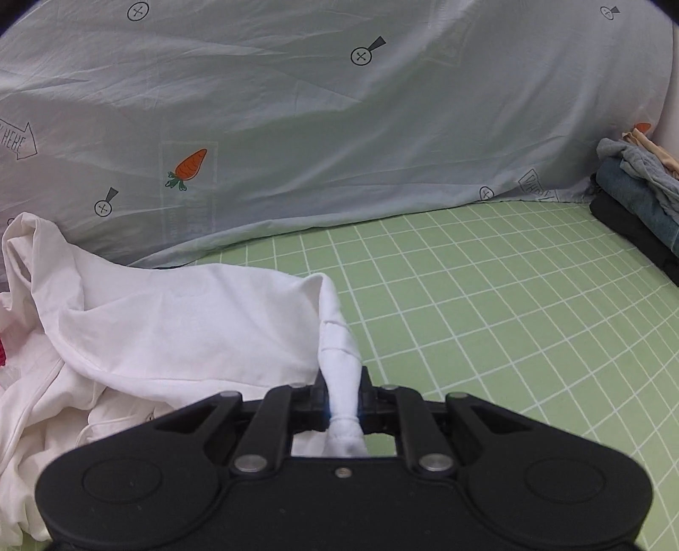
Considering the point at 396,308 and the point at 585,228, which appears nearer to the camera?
the point at 396,308

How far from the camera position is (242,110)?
0.325 meters

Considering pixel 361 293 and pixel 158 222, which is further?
pixel 158 222

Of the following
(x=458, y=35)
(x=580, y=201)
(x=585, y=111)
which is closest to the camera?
(x=458, y=35)

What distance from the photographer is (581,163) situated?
0.433 meters

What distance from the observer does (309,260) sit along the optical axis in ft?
1.260

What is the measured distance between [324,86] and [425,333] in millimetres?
318

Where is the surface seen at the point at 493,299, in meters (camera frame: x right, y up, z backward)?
(0.156, -0.006, -0.312)

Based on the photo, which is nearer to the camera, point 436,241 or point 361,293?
point 361,293

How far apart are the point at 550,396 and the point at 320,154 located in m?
0.389

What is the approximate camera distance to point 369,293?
1.092 ft

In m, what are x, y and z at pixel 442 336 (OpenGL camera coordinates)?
(0.089, -0.039, -0.283)

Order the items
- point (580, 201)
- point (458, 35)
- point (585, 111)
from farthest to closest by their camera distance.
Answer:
point (580, 201) → point (585, 111) → point (458, 35)

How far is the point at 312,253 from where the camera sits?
394 mm

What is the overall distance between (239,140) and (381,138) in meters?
0.191

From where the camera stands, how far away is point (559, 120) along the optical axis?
37.3 centimetres

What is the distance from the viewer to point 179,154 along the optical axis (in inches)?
13.15

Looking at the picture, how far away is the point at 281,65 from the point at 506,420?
402mm

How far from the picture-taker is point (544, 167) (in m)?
0.431

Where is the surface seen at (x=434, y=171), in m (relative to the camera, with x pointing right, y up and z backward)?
(0.135, 0.188, -0.445)

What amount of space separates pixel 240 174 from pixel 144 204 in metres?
0.142

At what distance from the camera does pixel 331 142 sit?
390 mm

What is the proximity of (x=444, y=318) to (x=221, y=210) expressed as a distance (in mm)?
323
